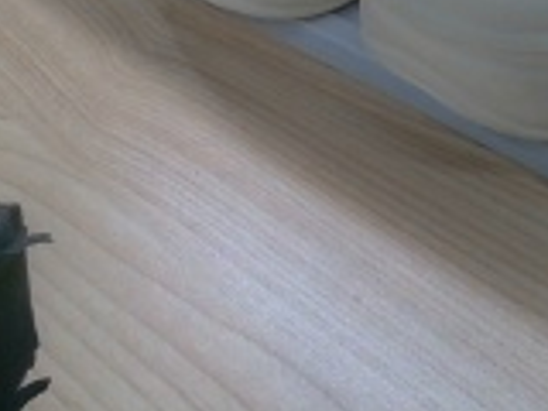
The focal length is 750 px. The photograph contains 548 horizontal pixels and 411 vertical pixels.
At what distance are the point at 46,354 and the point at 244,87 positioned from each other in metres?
0.100

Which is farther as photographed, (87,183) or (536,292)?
(87,183)

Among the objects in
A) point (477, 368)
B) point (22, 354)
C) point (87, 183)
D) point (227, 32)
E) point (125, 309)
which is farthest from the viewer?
point (227, 32)

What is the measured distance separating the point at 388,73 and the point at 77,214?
10.0cm

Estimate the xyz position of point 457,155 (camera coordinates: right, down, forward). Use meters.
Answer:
(0.052, -0.014, 0.211)

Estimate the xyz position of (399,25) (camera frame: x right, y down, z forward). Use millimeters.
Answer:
(31, -44, 183)

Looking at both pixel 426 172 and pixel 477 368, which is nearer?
pixel 477 368

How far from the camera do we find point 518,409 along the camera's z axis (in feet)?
0.566

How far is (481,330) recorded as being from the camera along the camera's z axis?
0.602 ft

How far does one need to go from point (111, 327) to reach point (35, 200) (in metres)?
0.051

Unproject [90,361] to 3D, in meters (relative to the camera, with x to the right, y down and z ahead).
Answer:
(-0.048, 0.041, 0.194)

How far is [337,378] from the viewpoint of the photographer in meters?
0.183

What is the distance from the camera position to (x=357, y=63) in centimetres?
22.4

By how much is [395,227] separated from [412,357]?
37 millimetres

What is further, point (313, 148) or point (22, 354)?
point (313, 148)

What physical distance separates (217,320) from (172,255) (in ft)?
0.080

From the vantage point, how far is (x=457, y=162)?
210 mm

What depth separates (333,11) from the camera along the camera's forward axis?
0.231 m

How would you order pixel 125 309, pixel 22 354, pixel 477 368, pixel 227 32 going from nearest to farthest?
pixel 22 354 → pixel 477 368 → pixel 125 309 → pixel 227 32

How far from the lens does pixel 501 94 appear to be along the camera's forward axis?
0.176 m

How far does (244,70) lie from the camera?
9.42 inches

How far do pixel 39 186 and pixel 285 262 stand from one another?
8.2cm

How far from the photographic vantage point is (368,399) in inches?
7.04
